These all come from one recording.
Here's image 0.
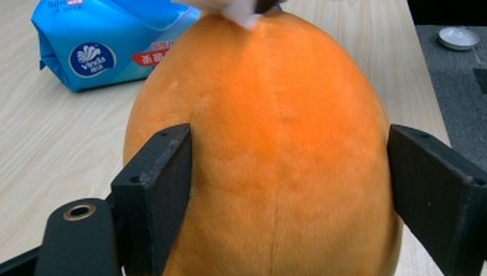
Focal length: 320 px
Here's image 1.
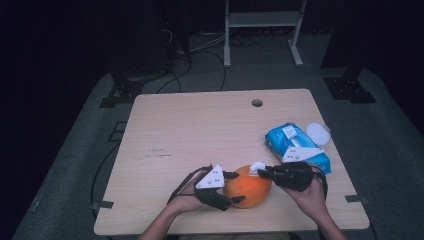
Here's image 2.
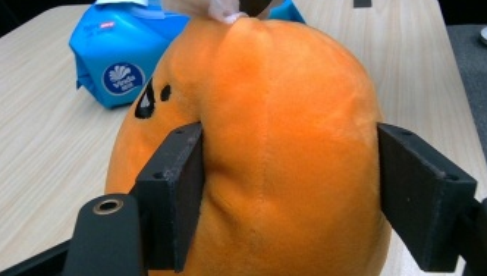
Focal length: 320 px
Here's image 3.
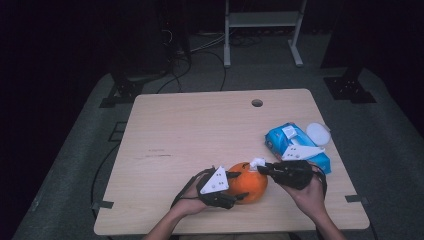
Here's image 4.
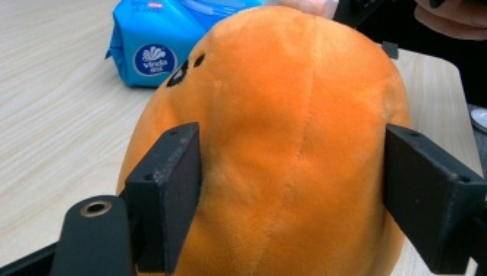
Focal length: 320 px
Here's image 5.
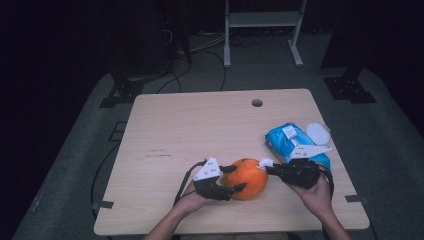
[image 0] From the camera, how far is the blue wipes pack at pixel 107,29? Approximately 251 mm.
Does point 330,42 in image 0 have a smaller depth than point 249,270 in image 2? Nope.
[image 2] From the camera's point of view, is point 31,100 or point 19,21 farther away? Point 19,21.
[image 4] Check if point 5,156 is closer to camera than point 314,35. Nope.
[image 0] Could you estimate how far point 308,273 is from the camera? Approximately 79 mm.
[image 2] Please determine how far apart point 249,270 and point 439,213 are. Approximately 45 mm.
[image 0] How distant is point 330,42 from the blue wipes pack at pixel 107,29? Approximately 208 mm.
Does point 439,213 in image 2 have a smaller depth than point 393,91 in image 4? Yep.
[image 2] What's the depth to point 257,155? Approximately 78 mm.
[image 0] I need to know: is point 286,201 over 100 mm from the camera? Nope.
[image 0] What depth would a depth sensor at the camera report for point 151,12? Approximately 255 mm.
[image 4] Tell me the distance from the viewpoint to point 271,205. Approximately 82 mm.
